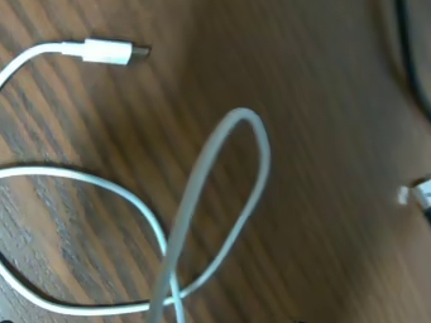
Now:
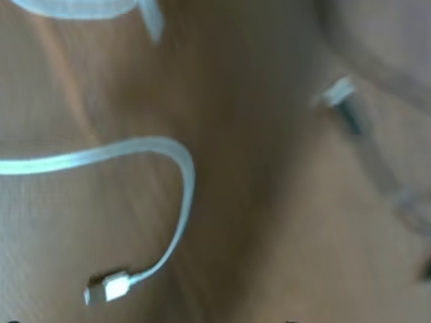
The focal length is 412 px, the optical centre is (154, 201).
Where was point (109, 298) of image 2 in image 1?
out of view
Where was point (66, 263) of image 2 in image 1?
out of view
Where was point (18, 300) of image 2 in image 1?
out of view
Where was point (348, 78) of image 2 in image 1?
out of view
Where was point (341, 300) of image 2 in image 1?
out of view
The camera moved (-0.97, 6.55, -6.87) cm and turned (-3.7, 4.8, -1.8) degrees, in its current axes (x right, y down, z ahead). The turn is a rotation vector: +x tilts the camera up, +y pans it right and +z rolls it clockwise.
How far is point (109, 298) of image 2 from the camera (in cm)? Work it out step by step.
In image 1: out of view, so can't triangulate
Depth ≈ 25.9 cm
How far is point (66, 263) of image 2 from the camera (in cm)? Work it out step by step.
In image 1: out of view, so can't triangulate
Depth ≈ 24.5 cm
